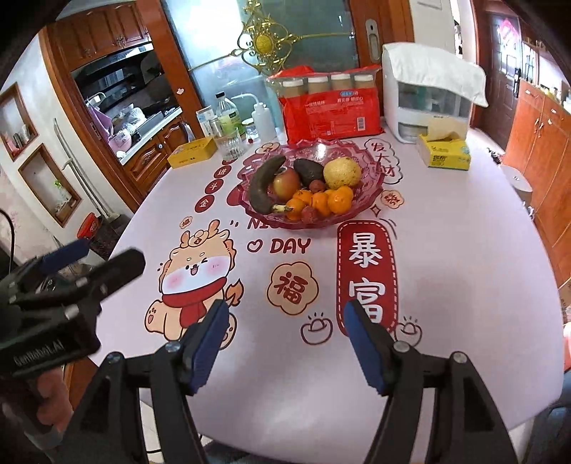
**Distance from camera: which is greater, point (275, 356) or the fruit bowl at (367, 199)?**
the fruit bowl at (367, 199)

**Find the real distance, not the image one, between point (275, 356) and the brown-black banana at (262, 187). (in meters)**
0.273 m

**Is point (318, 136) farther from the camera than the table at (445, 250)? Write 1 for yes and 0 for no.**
1

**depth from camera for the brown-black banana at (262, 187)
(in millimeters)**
370 mm

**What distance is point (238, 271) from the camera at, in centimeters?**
37.3 cm

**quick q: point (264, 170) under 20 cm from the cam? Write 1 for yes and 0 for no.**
0

